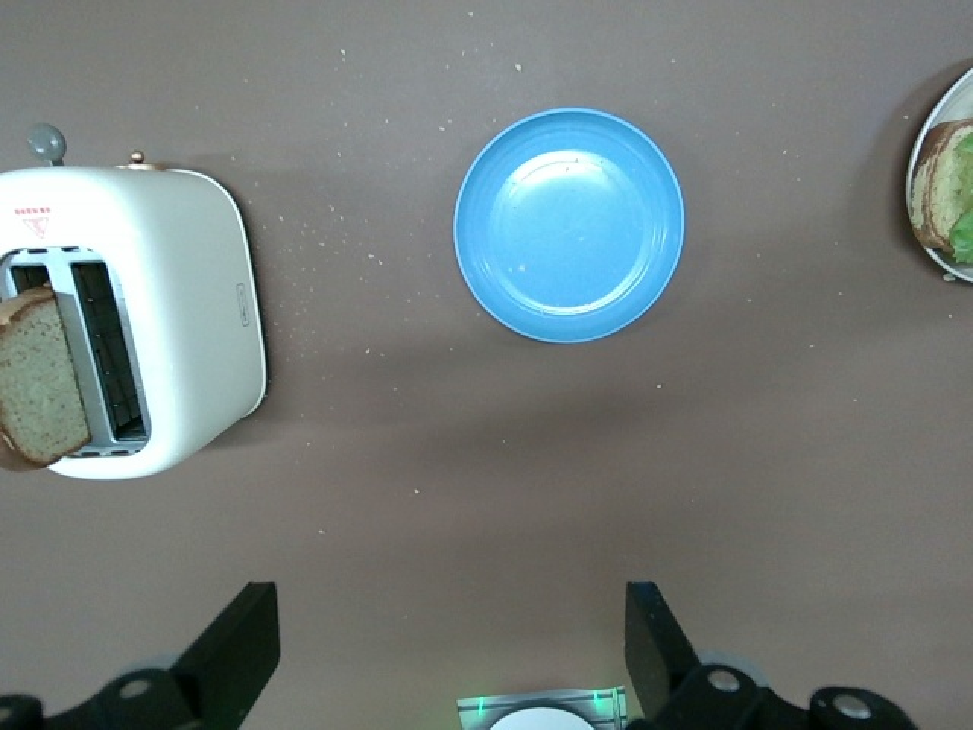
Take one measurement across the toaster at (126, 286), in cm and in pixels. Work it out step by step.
Real size ≈ 21.4 cm
Edge pixels: (108, 168), (156, 471)
Size in the image = √((156 − 108)² + (471 − 168)²) = 307 px
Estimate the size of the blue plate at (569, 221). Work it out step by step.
Real size ≈ 19.8 cm
Edge pixels: (568, 108), (568, 341)
Size in the image = 341 − 108 = 233 px
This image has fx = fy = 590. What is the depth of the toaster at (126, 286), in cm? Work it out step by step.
Depth = focal length × real size ÷ size in the image = 590 × 21.4 ÷ 307 = 41.1 cm
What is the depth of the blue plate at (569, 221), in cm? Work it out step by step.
Depth = focal length × real size ÷ size in the image = 590 × 19.8 ÷ 233 = 50.1 cm
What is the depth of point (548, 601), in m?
0.643
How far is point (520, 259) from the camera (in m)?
0.533
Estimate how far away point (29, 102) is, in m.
0.512
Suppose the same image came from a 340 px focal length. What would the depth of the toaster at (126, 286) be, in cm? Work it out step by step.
Depth = focal length × real size ÷ size in the image = 340 × 21.4 ÷ 307 = 23.7 cm
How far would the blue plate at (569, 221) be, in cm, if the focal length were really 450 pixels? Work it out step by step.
Depth = focal length × real size ÷ size in the image = 450 × 19.8 ÷ 233 = 38.2 cm
